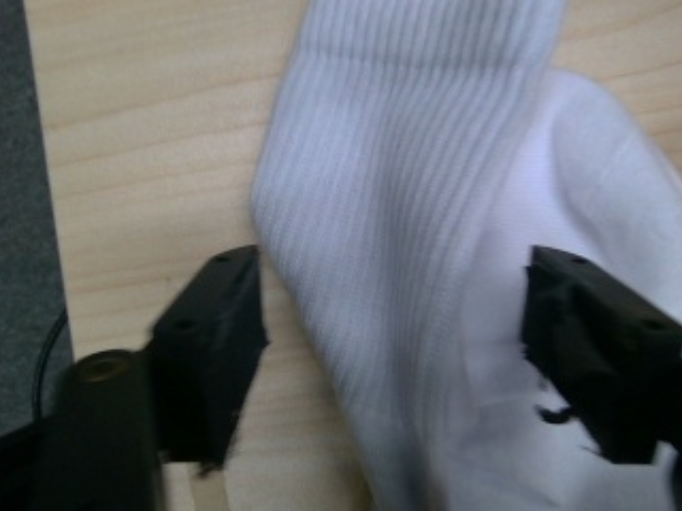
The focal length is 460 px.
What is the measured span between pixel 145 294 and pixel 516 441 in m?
0.11

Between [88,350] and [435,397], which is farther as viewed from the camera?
[88,350]

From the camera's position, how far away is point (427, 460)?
102 mm

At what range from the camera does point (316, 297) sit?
0.12m

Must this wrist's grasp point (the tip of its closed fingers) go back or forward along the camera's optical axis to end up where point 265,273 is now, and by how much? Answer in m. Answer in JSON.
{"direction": "forward", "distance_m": 0.019}

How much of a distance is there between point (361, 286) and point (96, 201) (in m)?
0.08

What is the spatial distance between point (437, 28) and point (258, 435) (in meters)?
0.12

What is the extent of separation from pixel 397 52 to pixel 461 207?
5.0cm

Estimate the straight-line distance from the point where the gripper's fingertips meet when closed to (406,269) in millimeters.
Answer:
5

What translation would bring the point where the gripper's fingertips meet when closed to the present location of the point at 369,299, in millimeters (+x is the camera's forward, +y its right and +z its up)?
(5, -6, -4)

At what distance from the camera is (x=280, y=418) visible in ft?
0.42

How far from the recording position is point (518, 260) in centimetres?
11.5

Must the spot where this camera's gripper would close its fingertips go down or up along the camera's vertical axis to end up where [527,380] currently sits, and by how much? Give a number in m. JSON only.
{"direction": "down", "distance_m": 0.020}

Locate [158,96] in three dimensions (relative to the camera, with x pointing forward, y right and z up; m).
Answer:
(0.137, -0.053, 0.047)

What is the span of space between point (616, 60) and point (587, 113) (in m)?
0.02

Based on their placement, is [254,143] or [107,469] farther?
[254,143]

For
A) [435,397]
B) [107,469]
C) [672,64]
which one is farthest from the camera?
[672,64]

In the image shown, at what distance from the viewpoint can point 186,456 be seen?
0.07 metres

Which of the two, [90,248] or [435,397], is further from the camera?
[90,248]

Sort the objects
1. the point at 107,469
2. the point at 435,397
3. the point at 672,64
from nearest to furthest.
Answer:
the point at 107,469 → the point at 435,397 → the point at 672,64

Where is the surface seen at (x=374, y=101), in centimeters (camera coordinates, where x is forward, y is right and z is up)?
(12.5, 0.9, 4.2)

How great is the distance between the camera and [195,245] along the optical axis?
133 millimetres

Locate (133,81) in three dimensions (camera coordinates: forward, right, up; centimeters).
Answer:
(13.7, -6.1, 5.1)

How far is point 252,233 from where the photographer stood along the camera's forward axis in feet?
0.44

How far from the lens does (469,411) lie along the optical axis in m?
0.12

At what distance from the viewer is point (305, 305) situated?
124 millimetres

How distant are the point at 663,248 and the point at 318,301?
0.305ft
